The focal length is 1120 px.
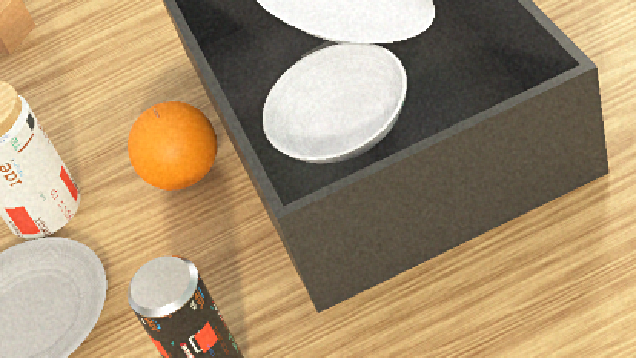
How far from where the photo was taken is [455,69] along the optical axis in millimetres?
1041

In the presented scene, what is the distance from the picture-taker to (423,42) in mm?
1077

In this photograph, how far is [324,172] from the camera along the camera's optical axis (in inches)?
39.24

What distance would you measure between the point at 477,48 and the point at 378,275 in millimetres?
269

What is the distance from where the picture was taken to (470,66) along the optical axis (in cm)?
103.9

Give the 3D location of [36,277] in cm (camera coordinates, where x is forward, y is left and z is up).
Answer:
(99.9, 25.3, -8.9)

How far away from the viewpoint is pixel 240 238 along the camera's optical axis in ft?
3.197

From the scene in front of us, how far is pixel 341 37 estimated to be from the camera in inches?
37.53

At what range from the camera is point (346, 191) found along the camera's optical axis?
2.702 feet

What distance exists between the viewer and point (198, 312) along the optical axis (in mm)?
788

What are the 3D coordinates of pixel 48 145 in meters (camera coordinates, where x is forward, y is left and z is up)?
(0.996, 0.242, 0.030)

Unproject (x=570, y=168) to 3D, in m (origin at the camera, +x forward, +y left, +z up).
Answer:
(0.901, -0.198, 0.009)

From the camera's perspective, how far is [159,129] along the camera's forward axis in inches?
38.67
